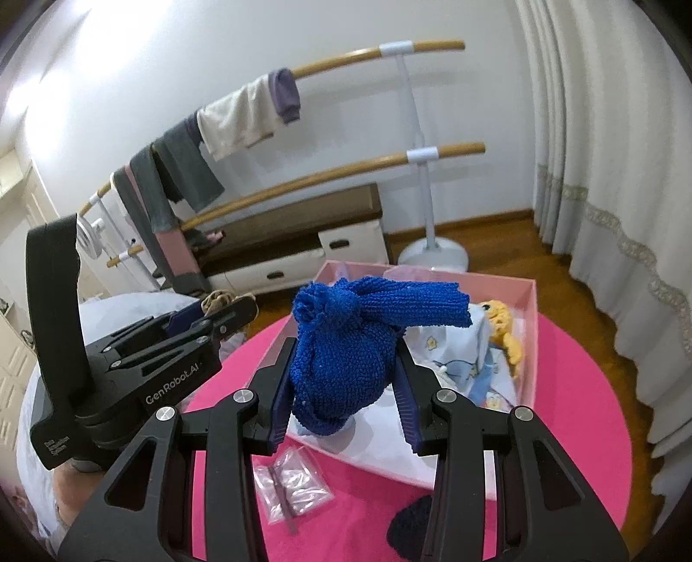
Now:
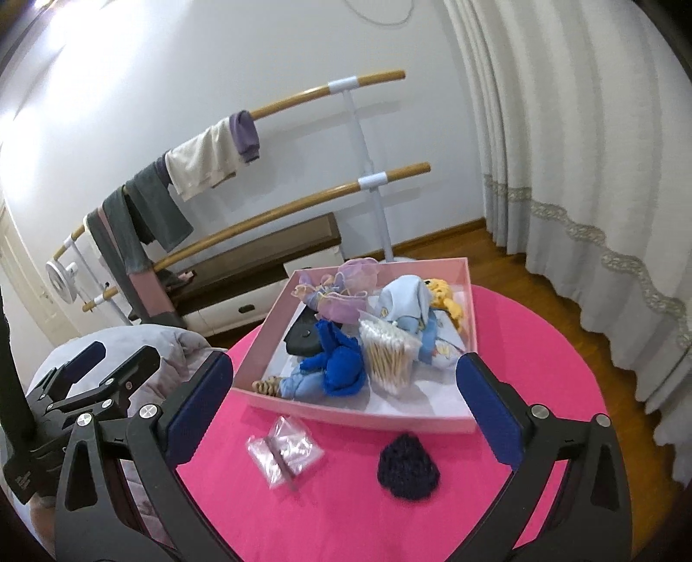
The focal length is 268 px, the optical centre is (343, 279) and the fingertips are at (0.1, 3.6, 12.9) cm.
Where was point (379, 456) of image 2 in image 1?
[394, 515]
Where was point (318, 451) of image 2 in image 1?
[326, 493]
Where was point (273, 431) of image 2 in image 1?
[280, 459]
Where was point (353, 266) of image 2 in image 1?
[401, 272]
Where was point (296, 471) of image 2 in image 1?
[298, 511]
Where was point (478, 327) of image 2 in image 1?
[536, 376]
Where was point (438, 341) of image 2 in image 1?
[490, 393]
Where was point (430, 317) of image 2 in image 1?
[486, 360]
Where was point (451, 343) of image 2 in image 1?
[503, 396]
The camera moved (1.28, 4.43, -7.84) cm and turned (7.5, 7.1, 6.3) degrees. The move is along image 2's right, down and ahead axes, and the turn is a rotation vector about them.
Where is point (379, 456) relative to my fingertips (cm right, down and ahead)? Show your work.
Match in image 1: (394, 515)
Lens distortion: too large to triangulate
Depth ≈ 21.0 cm
Right of the camera ≈ 3.4 cm
Down from the camera ≈ 16.7 cm
From the fingertips = (right, down, depth) - fingertips = (3.4, 16.7, 21.0) - (0.1, 3.6, 12.9) = (3.3, 13.1, 8.1) cm
Between the fingers? no
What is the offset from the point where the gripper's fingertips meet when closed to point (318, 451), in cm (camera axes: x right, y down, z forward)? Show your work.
Match in image 1: (326, 493)
Lens distortion: too large to triangulate
Depth ≈ 23.5 cm
Right of the camera ≈ -2.6 cm
Down from the camera ≈ 17.8 cm
From the fingertips = (right, down, depth) - fingertips = (-2.6, 17.8, 23.5) - (0.1, 3.6, 12.9) = (-2.7, 14.2, 10.6) cm
Between the fingers? no
